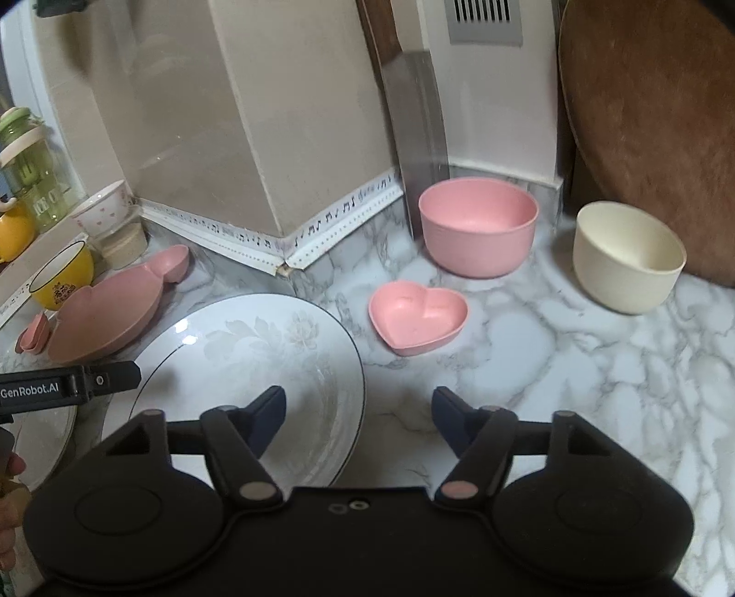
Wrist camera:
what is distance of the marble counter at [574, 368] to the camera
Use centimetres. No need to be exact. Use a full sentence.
The z-distance from the camera to the marble counter at [574, 368] is 21 centimeters.
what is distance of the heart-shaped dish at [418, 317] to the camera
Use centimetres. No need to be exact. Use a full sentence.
The z-distance from the camera to the heart-shaped dish at [418, 317] is 27 centimeters.
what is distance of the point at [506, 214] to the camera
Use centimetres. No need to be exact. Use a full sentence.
The z-distance from the camera to the point at [506, 214] is 31 centimeters.
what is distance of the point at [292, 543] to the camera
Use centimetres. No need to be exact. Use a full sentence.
The z-distance from the camera to the point at [292, 543] is 4 centimeters.
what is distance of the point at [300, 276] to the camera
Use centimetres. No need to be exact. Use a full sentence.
The z-distance from the camera to the point at [300, 276] is 26 centimeters.
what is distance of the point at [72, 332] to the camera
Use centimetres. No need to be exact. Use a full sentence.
The z-distance from the camera to the point at [72, 332] is 33 centimeters.
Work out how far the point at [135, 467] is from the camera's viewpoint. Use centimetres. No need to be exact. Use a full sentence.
The point at [135, 467] sits 5 centimeters from the camera.
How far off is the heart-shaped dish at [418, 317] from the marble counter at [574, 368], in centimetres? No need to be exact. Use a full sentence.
The Euclidean distance from the marble counter at [574, 368] to the heart-shaped dish at [418, 317] measures 13 centimeters.
